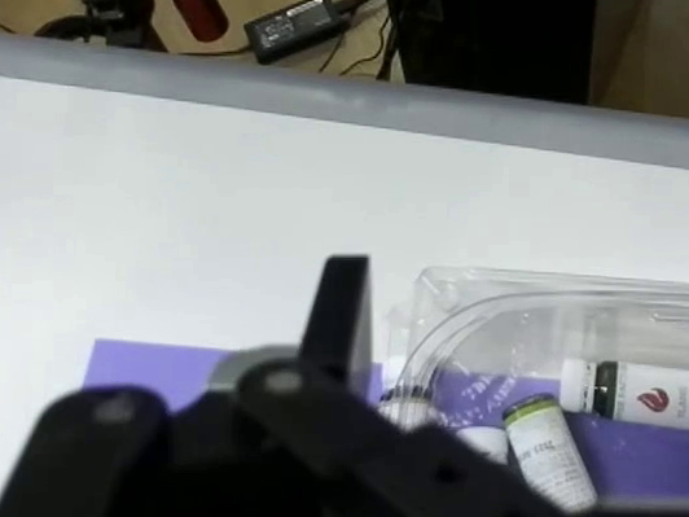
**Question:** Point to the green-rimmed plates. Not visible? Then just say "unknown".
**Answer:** unknown

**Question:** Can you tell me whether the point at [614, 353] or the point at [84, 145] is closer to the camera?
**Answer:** point at [614, 353]

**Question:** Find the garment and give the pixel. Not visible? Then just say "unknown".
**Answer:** unknown

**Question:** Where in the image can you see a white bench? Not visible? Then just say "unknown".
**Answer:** [7, 210]

